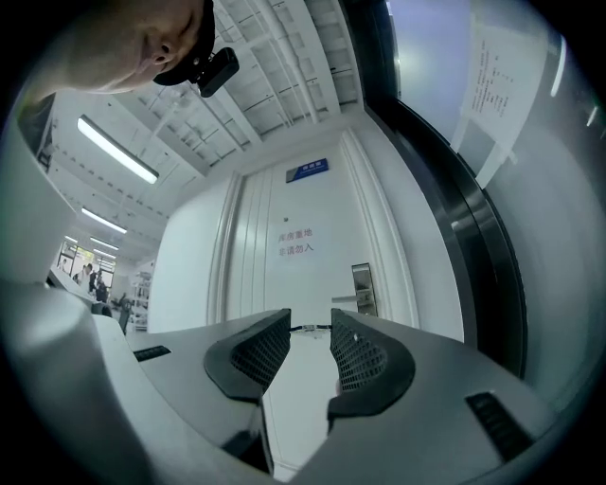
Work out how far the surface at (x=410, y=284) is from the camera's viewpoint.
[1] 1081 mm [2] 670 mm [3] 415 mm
[3]
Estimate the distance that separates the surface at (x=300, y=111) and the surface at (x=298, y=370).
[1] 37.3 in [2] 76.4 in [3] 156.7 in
[2]
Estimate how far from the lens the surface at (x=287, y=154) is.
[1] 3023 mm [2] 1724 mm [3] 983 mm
[3]
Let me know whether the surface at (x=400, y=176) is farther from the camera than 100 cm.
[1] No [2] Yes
[1]
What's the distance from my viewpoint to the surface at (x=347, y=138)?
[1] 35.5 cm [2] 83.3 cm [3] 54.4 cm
[2]
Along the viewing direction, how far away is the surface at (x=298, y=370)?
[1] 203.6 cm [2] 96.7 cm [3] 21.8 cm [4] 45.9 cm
[4]
